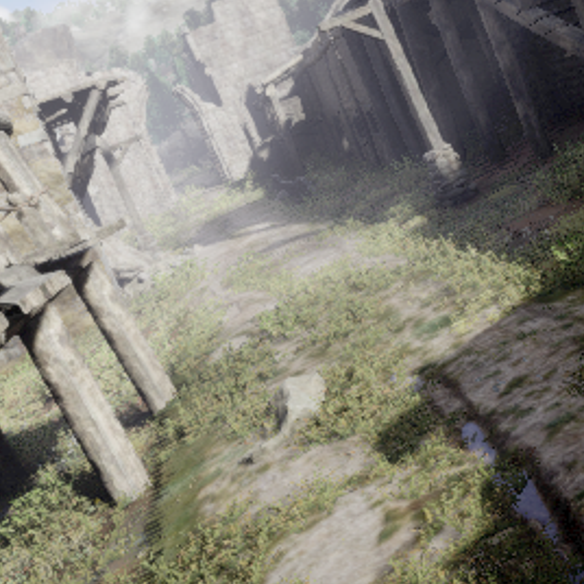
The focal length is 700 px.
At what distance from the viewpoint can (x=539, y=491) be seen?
4.33 metres

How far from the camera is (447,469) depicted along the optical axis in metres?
5.09

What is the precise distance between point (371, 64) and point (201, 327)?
44.6ft

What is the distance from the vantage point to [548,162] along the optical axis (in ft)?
47.1

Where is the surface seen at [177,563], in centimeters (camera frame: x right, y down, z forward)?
(-80, 194, 602)

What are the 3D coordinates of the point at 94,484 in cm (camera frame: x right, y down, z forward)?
(-219, 208, 913)

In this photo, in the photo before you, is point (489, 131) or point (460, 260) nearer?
point (460, 260)

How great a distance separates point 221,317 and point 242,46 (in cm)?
3399

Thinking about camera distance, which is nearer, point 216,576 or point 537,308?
point 216,576

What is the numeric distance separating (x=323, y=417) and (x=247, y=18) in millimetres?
41006

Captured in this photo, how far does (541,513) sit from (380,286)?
6.65 meters

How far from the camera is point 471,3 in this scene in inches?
737

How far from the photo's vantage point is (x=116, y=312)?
1050cm

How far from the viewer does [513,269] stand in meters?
8.18

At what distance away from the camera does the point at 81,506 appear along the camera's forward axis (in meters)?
8.62

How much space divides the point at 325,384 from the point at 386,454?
2.07 meters

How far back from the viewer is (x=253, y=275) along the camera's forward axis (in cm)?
1663

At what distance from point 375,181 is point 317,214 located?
3170mm

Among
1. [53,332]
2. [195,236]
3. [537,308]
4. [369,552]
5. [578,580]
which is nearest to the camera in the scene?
[578,580]

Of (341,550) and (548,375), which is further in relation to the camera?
(548,375)

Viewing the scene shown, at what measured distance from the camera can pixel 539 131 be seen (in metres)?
14.6

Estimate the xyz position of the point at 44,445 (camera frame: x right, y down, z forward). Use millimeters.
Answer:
(-3717, 2182, 12220)

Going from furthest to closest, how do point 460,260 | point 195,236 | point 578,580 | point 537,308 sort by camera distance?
1. point 195,236
2. point 460,260
3. point 537,308
4. point 578,580
